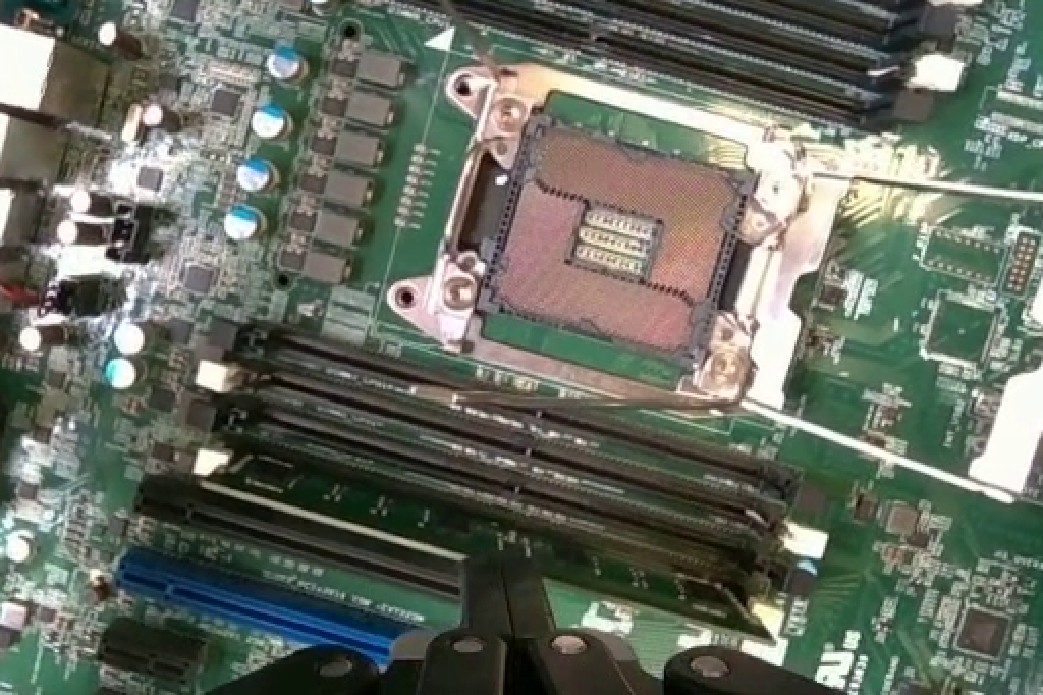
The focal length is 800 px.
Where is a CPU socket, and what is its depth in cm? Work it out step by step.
Location: (667, 255)
Opposite edges: (455, 197), (790, 291)
Span in the image = √((790 − 455)² + (291 − 197)²) = 348 px
Actual span ≈ 8.5 cm
Distance from the camera = focal length × actual span / span in the image = 800 × 8.5 / 348 = 19.5 cm
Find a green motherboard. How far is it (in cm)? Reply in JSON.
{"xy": [934, 592], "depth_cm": 20.6}
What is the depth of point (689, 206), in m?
0.20
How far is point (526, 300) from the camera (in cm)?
20.6
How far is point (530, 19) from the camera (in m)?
0.20
